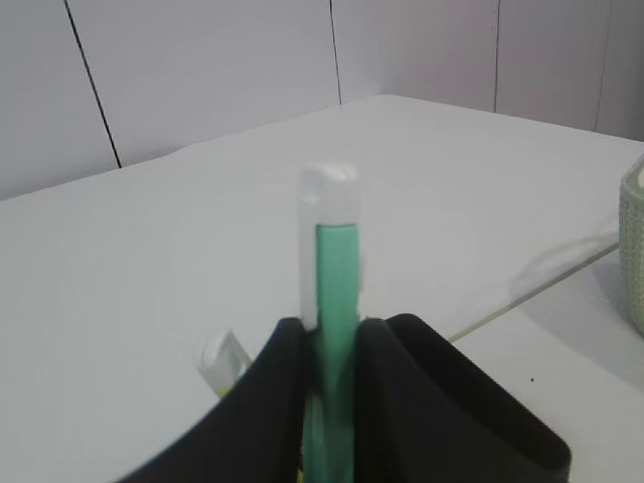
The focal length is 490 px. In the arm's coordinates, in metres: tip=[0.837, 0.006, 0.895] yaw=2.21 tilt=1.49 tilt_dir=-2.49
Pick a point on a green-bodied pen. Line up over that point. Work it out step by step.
Green-bodied pen: pixel (329, 254)
Where the gripper would land: (332, 355)
Offset right in the picture: about 0.002 m
Offset up in the picture: about -0.001 m
Picture right, in the arm's axes = (cos(yaw), sin(yaw)) = (cos(2.21), sin(2.21)) = (-0.597, 0.803)
Picture up, in the arm's axes = (-sin(yaw), cos(yaw)) = (-0.803, -0.597)
Move = offset right * picture right + offset up * picture up = 0.002 * (-0.597, 0.803) + (-0.001) * (-0.803, -0.597) = (0.000, 0.002) m
Goal = tip + move = (0.837, 0.006) + (0.000, 0.002) = (0.837, 0.008) m
Length of the move = sqrt(0.000^2 + 0.002^2) = 0.002 m
Lined up before the move (within 0.02 m)? 0.002 < 0.02, so yes
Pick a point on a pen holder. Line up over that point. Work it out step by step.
Pen holder: pixel (627, 206)
Where the gripper would land: (332, 355)
Offset right in the picture: about 0.157 m
Offset up in the picture: about 0.154 m
Picture right, in the arm's axes = (cos(yaw), sin(yaw)) = (cos(2.21), sin(2.21)) = (-0.597, 0.803)
Picture up, in the arm's axes = (-sin(yaw), cos(yaw)) = (-0.803, -0.597)
Move = offset right * picture right + offset up * picture up = 0.157 * (-0.597, 0.803) + 0.154 * (-0.803, -0.597) = (-0.217, 0.034) m
Goal = tip + move = (0.837, 0.006) + (-0.217, 0.034) = (0.620, 0.040) m
Length of the move = sqrt((-0.217)^2 + 0.034^2) = 0.220 m
Lined up before the move (within 0.02 m)? 0.220 >= 0.02, so no
